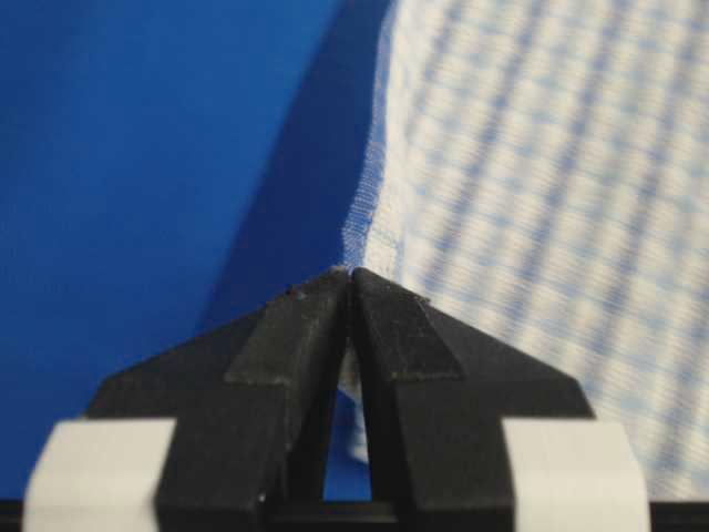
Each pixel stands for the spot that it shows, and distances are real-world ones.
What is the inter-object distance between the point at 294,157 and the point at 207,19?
6.4cm

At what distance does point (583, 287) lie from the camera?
0.733 ft

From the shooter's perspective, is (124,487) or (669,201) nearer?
(124,487)

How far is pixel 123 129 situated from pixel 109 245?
42mm

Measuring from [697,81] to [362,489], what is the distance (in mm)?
181

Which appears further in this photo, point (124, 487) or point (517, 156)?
point (517, 156)

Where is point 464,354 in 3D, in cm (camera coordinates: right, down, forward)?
(1.7, 1.3, 10.0)

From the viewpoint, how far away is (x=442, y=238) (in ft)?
0.754

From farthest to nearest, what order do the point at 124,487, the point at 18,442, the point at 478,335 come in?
1. the point at 18,442
2. the point at 478,335
3. the point at 124,487

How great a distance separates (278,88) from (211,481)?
0.646 feet

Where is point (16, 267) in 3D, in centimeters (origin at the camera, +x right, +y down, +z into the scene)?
(-10.7, 0.2, 23.0)

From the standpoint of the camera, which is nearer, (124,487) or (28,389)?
(124,487)

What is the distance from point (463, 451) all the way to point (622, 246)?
17.4cm

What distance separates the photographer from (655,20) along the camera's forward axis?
25.4cm

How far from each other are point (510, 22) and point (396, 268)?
0.104 m

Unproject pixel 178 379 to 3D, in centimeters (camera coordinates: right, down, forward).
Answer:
(-2.1, 1.5, 9.0)

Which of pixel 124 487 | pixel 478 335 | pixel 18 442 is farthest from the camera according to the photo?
pixel 18 442

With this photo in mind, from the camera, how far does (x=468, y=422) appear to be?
0.078m

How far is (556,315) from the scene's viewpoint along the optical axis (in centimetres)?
22.1

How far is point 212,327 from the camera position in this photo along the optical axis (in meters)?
0.224

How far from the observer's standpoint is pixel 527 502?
67 mm

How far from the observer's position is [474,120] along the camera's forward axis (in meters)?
0.243

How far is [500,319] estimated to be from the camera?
221 mm
